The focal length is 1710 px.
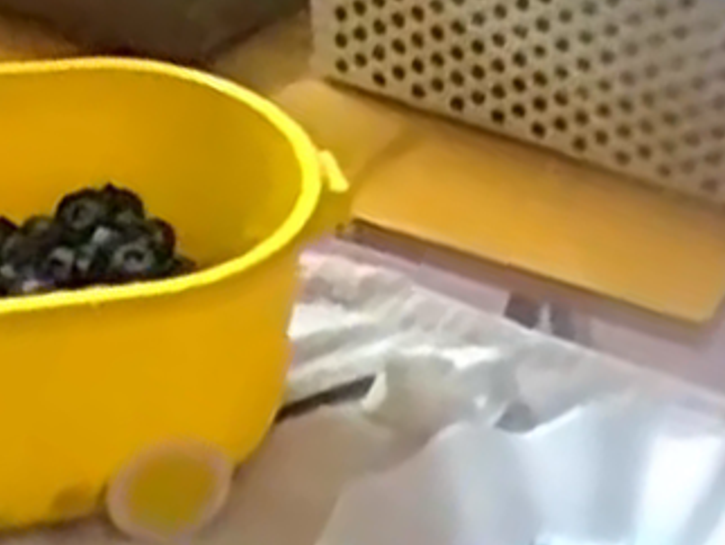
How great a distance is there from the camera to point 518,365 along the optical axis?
695 mm

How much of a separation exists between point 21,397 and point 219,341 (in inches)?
2.50

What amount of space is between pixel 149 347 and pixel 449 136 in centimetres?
35.3

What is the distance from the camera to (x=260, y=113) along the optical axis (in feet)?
2.09

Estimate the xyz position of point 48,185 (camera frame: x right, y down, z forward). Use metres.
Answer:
(-0.117, -0.033, 0.659)

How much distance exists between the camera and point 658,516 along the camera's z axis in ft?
1.93

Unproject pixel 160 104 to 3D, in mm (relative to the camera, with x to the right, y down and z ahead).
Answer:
(-74, -62, 642)

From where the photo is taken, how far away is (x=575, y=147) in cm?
83.8

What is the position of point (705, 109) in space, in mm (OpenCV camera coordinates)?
(157, -75, 774)

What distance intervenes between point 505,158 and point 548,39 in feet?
0.27

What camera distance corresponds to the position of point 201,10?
0.89 metres

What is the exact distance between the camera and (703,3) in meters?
0.75

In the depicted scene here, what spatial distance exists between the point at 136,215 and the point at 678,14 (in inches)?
10.33

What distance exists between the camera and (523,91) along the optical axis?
82.5 centimetres

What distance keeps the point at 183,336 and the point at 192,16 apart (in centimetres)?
38.6

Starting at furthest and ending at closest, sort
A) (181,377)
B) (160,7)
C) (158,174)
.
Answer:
(160,7) > (158,174) > (181,377)

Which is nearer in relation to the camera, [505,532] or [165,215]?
[505,532]

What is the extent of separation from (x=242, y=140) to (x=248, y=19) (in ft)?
0.86

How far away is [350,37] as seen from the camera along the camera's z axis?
2.797ft

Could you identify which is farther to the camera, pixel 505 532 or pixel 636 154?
pixel 636 154

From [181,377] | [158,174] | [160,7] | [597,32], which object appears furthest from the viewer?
[160,7]

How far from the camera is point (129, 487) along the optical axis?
57.5cm
